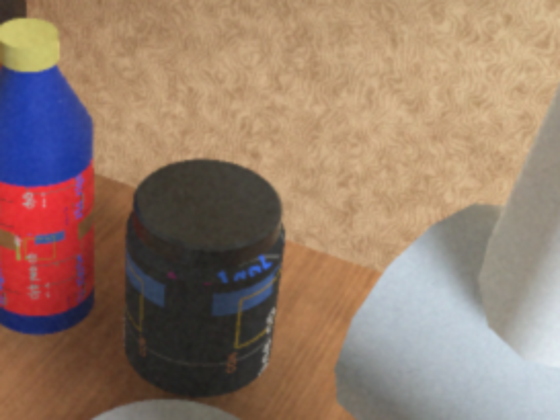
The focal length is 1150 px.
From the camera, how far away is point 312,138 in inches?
36.36

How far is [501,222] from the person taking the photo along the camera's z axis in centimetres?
36.9

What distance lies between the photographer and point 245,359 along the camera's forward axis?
61.4cm

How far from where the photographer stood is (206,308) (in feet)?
1.90

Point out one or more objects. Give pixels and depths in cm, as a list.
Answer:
- jar [202,277]: 57.0 cm
